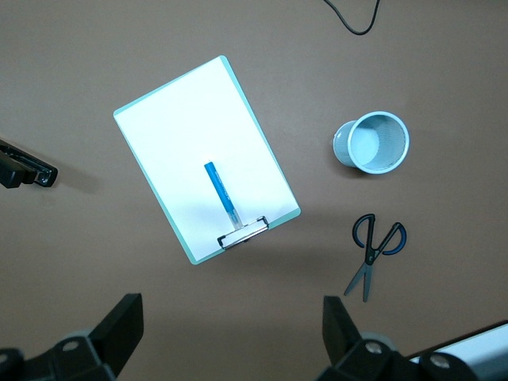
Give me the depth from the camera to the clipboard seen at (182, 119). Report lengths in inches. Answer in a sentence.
Measured from the camera, the clipboard seen at (182, 119) is 21.1 in away.
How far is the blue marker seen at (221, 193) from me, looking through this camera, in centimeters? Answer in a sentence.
The camera sees the blue marker seen at (221, 193) at a depth of 53.4 cm.
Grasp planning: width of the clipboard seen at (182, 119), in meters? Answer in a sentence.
The true width of the clipboard seen at (182, 119) is 0.222 m.
